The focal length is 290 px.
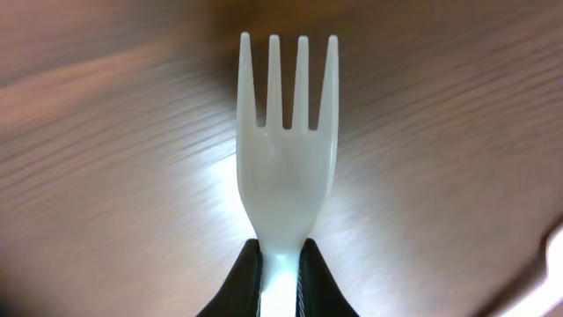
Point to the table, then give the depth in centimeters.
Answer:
(106, 177), 13.5 centimeters

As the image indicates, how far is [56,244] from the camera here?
15.5 cm

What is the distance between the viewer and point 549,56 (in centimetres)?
10.5

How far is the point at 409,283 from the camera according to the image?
0.526 feet

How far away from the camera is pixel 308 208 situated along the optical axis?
8.9 cm

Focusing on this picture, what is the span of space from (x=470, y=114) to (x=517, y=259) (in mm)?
93

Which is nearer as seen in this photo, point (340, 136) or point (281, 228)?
point (281, 228)

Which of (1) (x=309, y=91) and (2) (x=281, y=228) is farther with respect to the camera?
(1) (x=309, y=91)

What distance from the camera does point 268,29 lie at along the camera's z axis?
0.10 metres

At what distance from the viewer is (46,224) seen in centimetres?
14.9

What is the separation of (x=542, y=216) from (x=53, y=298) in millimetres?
278

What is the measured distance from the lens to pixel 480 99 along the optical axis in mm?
113

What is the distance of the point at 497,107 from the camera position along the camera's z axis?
0.11 metres

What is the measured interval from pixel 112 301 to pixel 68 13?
16.1cm

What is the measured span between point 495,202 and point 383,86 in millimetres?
83

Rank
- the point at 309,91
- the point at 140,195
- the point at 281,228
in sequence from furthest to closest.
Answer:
the point at 140,195
the point at 309,91
the point at 281,228

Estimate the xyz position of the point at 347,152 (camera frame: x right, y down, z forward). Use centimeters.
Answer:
(3.0, -0.2, 12.5)

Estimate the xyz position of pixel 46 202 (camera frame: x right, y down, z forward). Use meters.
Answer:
(-0.117, 0.023, 0.143)
